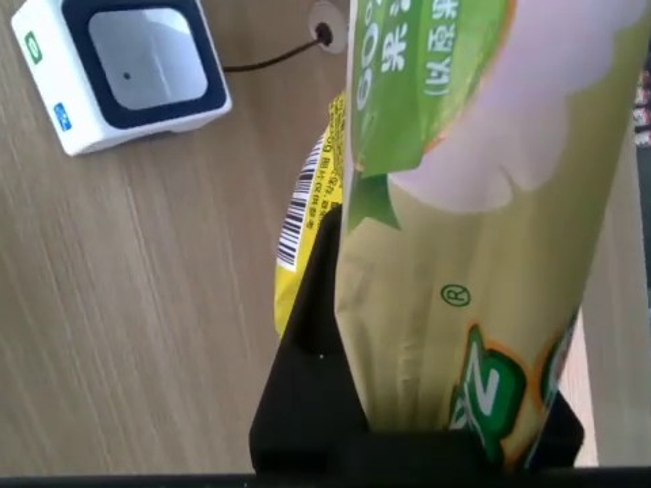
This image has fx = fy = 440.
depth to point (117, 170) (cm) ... 34
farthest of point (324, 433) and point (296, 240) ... point (296, 240)
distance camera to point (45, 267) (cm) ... 32
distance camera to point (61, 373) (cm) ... 32
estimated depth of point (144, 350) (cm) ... 36
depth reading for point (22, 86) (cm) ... 30
